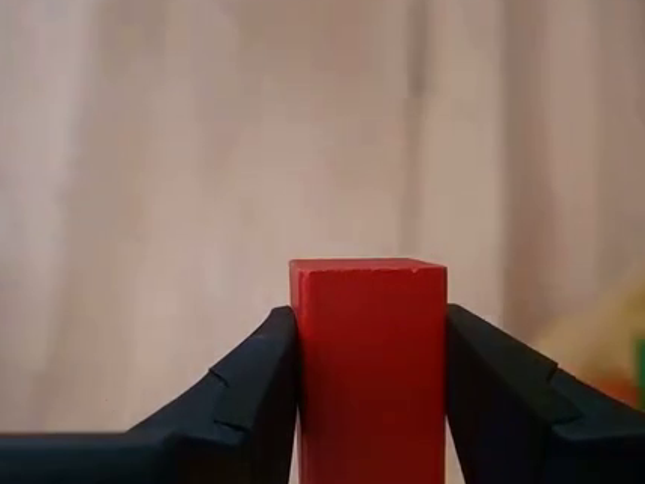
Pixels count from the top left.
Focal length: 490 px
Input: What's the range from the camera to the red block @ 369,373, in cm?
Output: Along the camera's viewing axis, the red block @ 369,373 is 9.1 centimetres out.
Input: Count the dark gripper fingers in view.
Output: There are two dark gripper fingers in view.
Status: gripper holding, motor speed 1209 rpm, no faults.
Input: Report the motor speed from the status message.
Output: 1209 rpm
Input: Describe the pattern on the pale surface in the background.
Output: It has blurry, wood-like streaks of lighter and darker beige running up and down.
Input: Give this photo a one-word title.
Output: Grasped
